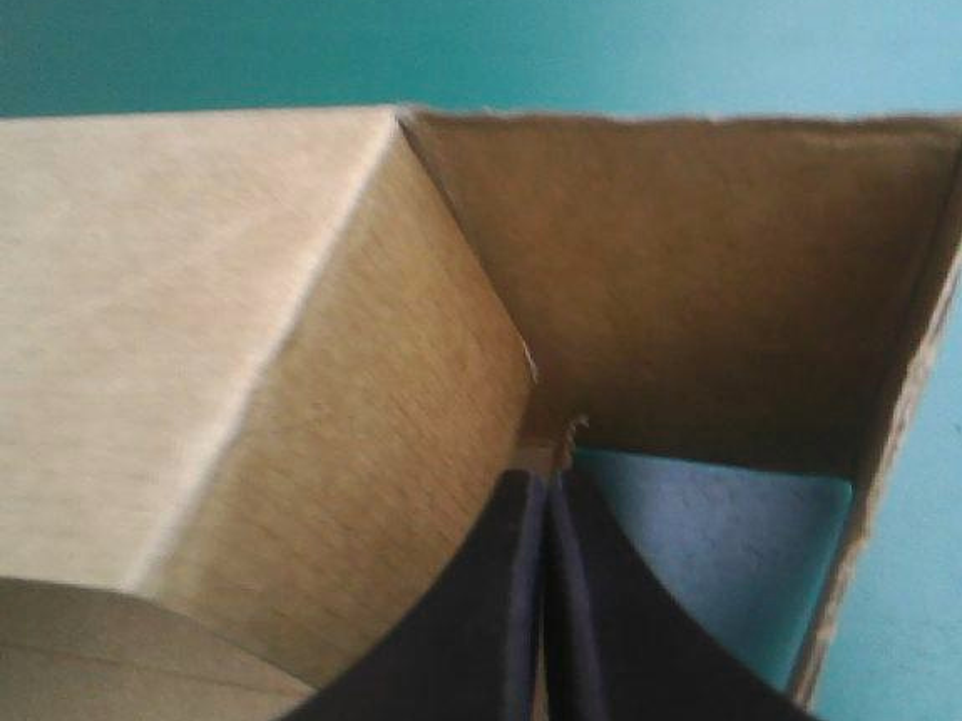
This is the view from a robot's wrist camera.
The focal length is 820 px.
Question: Work out how the tool tip must move in its own frame to touch the box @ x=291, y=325. Report lengths in cm. Write numbers in words.
Answer: left: four centimetres, then up: two centimetres, then forward: two centimetres

